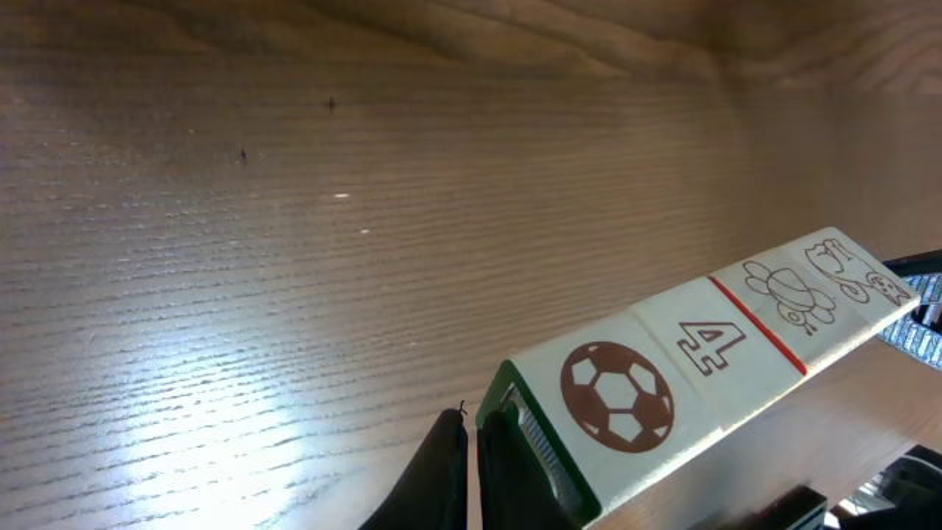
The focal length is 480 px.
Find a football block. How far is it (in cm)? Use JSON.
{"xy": [639, 387], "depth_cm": 8.9}
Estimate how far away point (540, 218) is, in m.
0.248
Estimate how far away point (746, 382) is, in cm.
9.7
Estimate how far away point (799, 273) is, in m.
0.127
